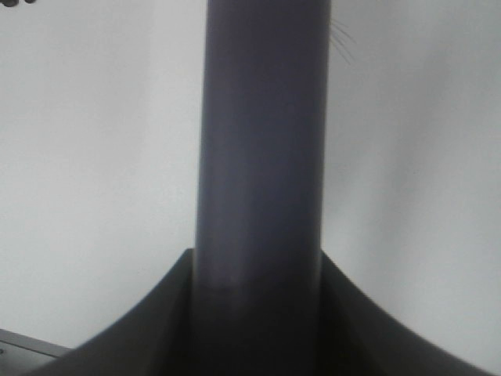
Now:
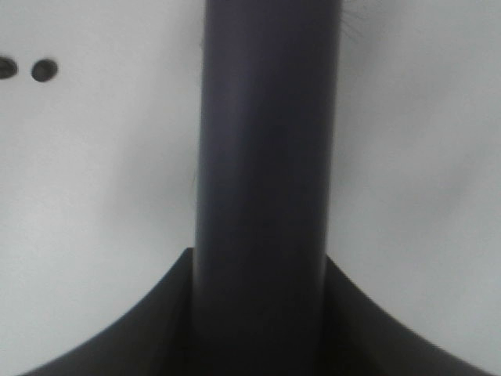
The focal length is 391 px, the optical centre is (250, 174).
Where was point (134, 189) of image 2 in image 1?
[85, 61]
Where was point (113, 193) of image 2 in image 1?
[74, 66]
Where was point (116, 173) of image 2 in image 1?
[73, 52]
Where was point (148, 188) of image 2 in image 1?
[93, 58]
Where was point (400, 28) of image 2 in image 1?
out of view
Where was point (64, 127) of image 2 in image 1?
[41, 29]
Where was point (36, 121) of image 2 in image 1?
[27, 29]
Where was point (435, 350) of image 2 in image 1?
on the gripper
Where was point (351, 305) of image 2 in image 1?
on the gripper
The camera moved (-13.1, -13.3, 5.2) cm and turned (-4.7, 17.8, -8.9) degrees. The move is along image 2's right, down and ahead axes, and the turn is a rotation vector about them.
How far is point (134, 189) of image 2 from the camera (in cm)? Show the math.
Same point in image 1: (85, 61)
Lens distortion: small
Without the rotation = (85, 61) rotated by (4.7, -17.8, 8.9) degrees = (-66, -44)
Disparity in y = -44 − 189 = -233 px
Pixels from centre = -44 − 174 = -218 px
Depth = (focal length × move down − pixels from centre × move ahead) / disparity = (391 × (-13.3) − (-218) × 5.2) / (-233) = (-5200.3 − (-1133.6)) / (-233) = -4066.7 / (-233) = 17.5 cm
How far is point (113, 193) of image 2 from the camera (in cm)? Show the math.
Same point in image 1: (74, 66)
Lens distortion: small
Without the rotation = (74, 66) rotated by (4.7, -17.8, 8.9) degrees = (-83, -42)
Disparity in y = -42 − 193 = -235 px
Pixels from centre = -42 − 174 = -216 px
Depth = (focal length × move down − pixels from centre × move ahead) / disparity = (391 × (-13.3) − (-216) × 5.2) / (-235) = (-5200.3 − (-1123.2)) / (-235) = -4077.1 / (-235) = 17.3 cm
